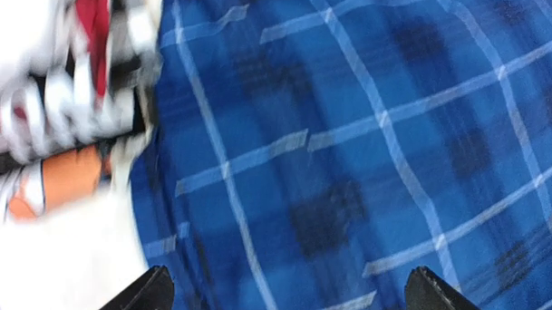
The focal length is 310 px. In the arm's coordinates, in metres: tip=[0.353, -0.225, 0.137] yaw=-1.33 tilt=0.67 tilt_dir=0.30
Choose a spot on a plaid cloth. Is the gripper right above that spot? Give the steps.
Plaid cloth: pixel (369, 87)
Spot straight below the gripper: (296, 242)
Offset right in the picture ≈ 0.059 m
Offset up in the picture ≈ 0.117 m
Picture right, in the arm's axes = (cos(yaw), sin(yaw)) = (cos(-1.33), sin(-1.33)) = (0.238, -0.971)
Picture up, in the arm's axes = (-sin(yaw), cos(yaw)) = (0.971, 0.238)
Move = offset right × picture right + offset up × picture up = 0.059 × (0.238, -0.971) + 0.117 × (0.971, 0.238) = (0.128, -0.029) m
Target = tip + move = (0.353, -0.225) + (0.128, -0.029) = (0.481, -0.254) m
Distance to move = √(0.128² + (-0.029)²) = 0.131 m
Lined up (within 0.02 m)? 0.131 ≥ 0.02, so no
